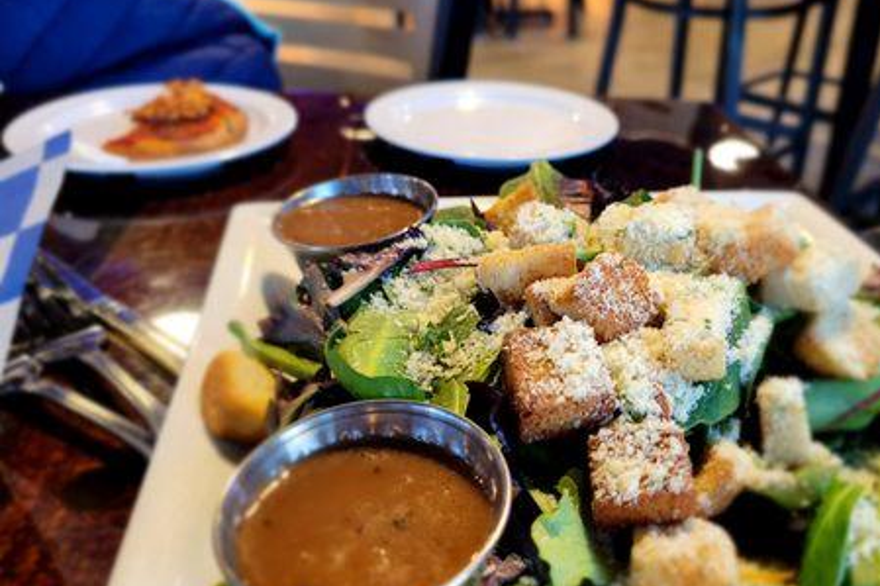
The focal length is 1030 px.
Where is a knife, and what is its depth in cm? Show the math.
Pixel: (112, 314)
Endpoints: (38, 259), (183, 363)
Span in pixels = √((183 − 38)² + (363 − 259)²) = 178 px
Physical span ≈ 6.7 cm
Distance = focal length × physical span / span in pixels = 1030 × 6.7 / 178 = 38.8 cm
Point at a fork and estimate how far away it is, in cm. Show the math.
Pixel: (85, 351)
Endpoints: (24, 298), (161, 418)
Span in pixels = √((161 − 24)² + (418 − 298)²) = 182 px
Physical span ≈ 6.5 cm
Distance = focal length × physical span / span in pixels = 1030 × 6.5 / 182 = 36.8 cm
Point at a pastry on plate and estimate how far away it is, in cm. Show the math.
Pixel: (181, 124)
Endpoints: (106, 142), (242, 110)
Span in pixels = √((242 − 106)² + (142 − 110)²) = 140 px
Physical span ≈ 7.3 cm
Distance = focal length × physical span / span in pixels = 1030 × 7.3 / 140 = 53.7 cm
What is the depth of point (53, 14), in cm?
64.1
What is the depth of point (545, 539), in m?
0.287
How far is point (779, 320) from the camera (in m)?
0.346
